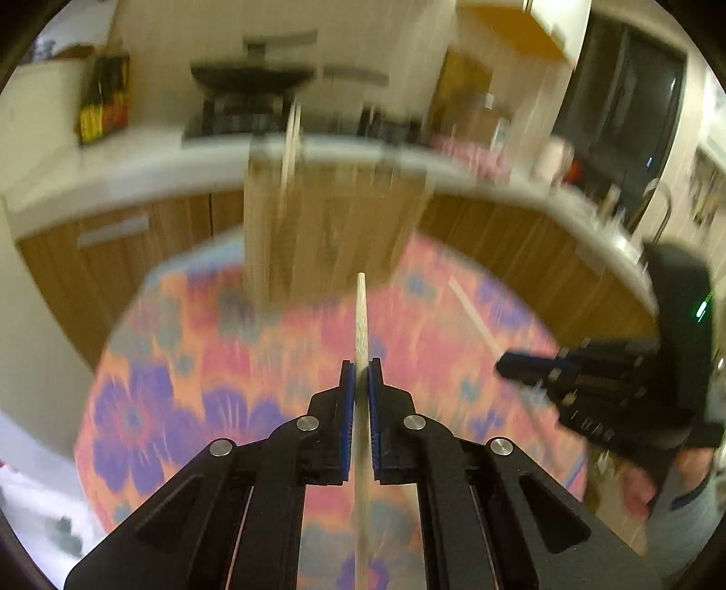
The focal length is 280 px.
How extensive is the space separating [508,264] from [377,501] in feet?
3.583

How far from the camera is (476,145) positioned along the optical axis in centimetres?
86.1

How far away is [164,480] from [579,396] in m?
0.285

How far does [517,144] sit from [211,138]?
140.1cm

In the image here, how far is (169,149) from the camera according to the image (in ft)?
1.011

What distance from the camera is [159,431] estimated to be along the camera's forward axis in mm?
162

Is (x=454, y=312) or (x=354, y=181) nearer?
(x=354, y=181)

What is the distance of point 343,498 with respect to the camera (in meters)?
0.174

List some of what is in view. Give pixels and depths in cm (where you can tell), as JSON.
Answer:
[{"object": "beige slatted utensil basket", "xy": [331, 236], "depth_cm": 25.0}, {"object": "wooden chopstick", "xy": [361, 317], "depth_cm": 14.5}, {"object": "kitchen counter", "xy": [113, 177]}, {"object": "floral tablecloth", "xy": [190, 363], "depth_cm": 21.5}]

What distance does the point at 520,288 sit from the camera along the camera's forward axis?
1021 mm

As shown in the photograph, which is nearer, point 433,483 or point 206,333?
point 433,483

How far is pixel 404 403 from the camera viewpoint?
0.090m

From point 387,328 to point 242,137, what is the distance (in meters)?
0.397

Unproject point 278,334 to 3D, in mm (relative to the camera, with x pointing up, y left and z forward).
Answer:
(-34, 84, 267)

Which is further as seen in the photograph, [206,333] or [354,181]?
[206,333]

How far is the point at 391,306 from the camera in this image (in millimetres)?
338

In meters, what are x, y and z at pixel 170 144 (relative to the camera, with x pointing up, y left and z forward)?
(0.266, 0.328, 0.333)

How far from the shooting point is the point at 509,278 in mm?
1062
